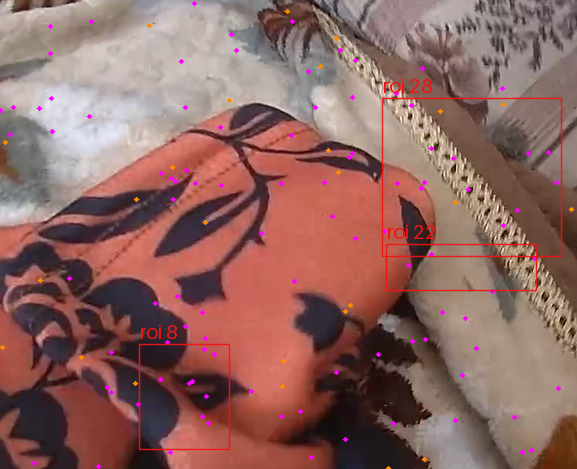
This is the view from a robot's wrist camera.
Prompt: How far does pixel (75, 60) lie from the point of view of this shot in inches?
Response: 8.1 in

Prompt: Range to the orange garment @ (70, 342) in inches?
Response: 3.9 in

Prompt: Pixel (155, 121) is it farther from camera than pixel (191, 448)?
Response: yes

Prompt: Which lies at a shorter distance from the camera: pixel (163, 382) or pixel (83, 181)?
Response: pixel (163, 382)

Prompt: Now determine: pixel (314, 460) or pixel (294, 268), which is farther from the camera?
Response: pixel (294, 268)

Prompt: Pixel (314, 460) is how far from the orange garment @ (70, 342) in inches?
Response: 2.4 in

